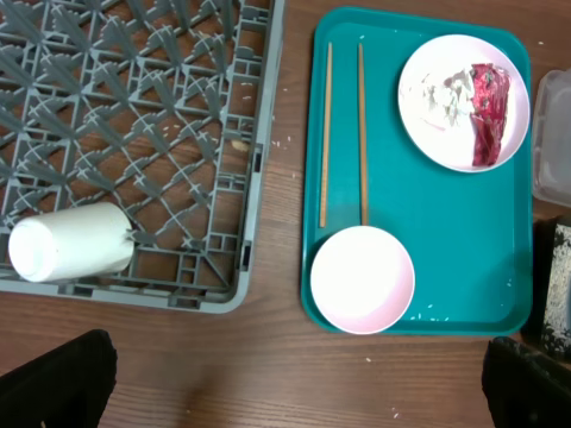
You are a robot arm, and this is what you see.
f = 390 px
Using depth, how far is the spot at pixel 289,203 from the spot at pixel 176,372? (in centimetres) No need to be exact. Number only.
24
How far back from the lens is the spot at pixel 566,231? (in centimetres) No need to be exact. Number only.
48
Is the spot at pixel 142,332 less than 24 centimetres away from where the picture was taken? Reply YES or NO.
NO.
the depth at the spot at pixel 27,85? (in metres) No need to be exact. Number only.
0.44
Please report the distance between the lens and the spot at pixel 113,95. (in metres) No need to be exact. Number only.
0.45
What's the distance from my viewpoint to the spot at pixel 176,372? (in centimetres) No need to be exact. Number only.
45
